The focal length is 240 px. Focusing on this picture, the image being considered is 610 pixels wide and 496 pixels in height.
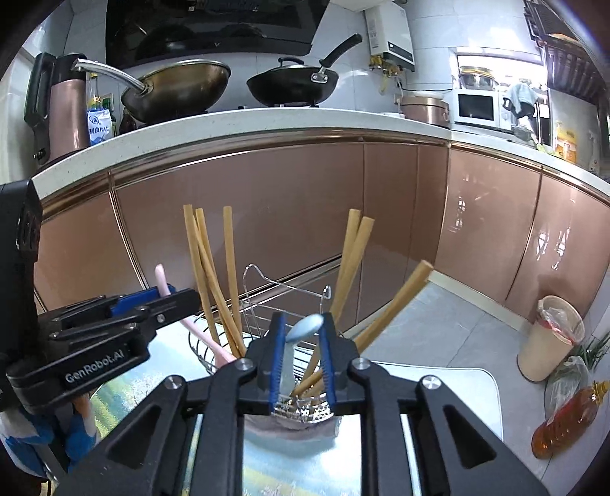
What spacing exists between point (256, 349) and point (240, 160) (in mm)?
372

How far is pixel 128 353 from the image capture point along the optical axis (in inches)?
2.89

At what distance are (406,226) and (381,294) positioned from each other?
10.71 inches

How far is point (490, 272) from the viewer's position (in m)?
0.806

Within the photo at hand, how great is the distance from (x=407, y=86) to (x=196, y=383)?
1836mm

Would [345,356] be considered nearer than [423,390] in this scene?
No

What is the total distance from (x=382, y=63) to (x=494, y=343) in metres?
1.598

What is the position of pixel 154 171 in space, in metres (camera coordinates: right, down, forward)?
(-0.237, -0.139, 0.303)

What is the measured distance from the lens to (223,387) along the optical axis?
0.203ft

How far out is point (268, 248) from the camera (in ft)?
1.607

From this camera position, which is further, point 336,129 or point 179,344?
point 336,129

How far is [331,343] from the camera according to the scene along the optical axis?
0.297 feet

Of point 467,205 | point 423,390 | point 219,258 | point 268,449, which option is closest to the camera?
point 423,390

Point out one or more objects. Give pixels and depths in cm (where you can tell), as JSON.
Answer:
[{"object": "wire utensil holder", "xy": [263, 282]}, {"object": "pink spoon", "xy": [161, 277], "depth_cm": 15.8}, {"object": "white counter", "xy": [236, 122], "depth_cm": 34.1}, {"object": "oil bottle", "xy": [564, 424]}, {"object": "pale blue spoon", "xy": [305, 328], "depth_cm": 10.9}, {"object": "lined bin", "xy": [549, 340]}]

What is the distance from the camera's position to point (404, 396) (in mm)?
61

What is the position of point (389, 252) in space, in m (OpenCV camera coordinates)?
(0.298, -0.016, 0.765)

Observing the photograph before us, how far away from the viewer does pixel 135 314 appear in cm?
10.0

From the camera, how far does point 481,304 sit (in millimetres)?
880
